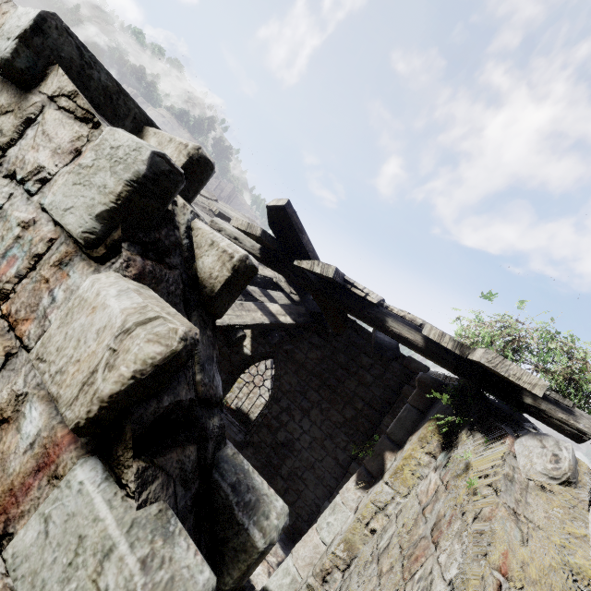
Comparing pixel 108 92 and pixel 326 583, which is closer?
pixel 108 92

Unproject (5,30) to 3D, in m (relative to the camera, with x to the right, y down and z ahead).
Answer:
(-1.55, -1.42, 1.58)

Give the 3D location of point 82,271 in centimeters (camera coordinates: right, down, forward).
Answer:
(-81, -9, 113)

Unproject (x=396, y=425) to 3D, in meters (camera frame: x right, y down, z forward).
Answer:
(1.73, 2.22, 5.06)

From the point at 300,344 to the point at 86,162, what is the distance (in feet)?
31.8

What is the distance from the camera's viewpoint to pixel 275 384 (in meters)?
10.6

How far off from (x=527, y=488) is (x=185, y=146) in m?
3.93

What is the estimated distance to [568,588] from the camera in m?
2.12

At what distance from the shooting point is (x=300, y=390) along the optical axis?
10289 millimetres

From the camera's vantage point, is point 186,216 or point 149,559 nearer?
point 149,559

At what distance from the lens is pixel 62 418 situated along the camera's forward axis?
0.98 m

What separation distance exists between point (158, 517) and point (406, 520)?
400cm

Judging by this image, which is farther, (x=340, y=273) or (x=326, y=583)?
(x=326, y=583)

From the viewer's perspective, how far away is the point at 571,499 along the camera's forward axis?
2543 millimetres

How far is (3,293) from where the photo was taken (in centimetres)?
120

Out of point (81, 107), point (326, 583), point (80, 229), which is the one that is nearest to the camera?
point (80, 229)

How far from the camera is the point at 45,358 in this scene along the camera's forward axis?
953 mm

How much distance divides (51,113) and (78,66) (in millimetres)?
419

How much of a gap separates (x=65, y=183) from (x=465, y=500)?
13.2 feet

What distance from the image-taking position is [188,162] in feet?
5.58

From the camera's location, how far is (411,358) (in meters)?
9.40

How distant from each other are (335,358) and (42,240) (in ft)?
31.2

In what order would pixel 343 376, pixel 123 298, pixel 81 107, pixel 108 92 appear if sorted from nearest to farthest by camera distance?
pixel 123 298 → pixel 81 107 → pixel 108 92 → pixel 343 376
